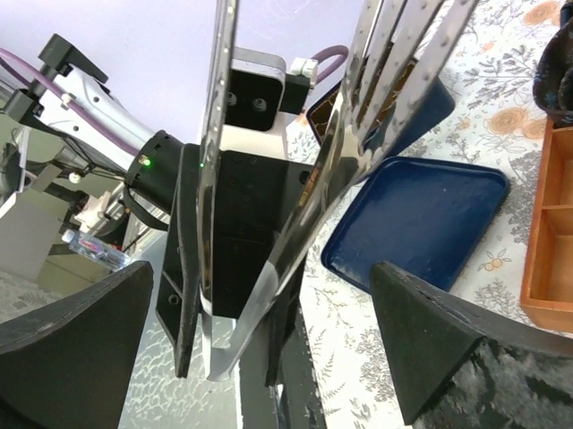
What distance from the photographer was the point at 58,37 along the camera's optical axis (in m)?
0.362

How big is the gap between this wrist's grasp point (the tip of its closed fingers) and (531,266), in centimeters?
26.5

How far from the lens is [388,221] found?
1.664ft

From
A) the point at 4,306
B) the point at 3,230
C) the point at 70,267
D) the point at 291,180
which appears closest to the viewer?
the point at 291,180

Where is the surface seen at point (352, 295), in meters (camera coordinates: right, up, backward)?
(0.080, -0.100, -0.482)

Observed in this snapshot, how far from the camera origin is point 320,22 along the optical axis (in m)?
0.764

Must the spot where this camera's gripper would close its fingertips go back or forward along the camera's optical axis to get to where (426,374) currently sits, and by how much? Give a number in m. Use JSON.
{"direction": "back", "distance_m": 0.050}

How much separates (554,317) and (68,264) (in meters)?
2.729

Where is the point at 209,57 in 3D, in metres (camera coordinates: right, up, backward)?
(-0.158, 0.318, -0.777)

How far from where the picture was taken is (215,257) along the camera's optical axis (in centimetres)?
22.9

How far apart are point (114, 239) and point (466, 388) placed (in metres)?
1.497

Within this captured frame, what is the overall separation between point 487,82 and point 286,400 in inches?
18.94

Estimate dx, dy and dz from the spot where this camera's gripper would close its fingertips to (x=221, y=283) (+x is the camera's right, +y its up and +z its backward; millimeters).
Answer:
(-29, -22, -81)

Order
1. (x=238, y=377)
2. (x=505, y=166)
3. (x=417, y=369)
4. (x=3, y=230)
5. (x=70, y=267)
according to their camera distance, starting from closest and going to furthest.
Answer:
(x=417, y=369) → (x=505, y=166) → (x=238, y=377) → (x=3, y=230) → (x=70, y=267)

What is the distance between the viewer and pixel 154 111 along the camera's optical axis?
83.2cm

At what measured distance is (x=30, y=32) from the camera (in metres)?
0.700

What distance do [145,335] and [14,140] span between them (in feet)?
1.651

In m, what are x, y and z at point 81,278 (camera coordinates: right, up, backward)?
(-1.363, -0.427, -2.481)

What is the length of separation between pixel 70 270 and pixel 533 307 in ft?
8.840

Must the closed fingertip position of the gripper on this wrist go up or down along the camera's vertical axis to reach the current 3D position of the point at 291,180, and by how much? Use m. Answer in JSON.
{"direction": "up", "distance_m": 0.040}

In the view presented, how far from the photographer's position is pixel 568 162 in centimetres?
39.0

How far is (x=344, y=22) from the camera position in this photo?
30.36 inches

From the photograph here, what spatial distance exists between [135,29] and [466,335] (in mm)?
814

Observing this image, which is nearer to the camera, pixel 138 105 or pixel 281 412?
pixel 281 412

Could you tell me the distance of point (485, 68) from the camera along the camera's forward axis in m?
0.542

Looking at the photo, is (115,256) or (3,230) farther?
(3,230)

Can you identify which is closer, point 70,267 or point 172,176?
point 172,176
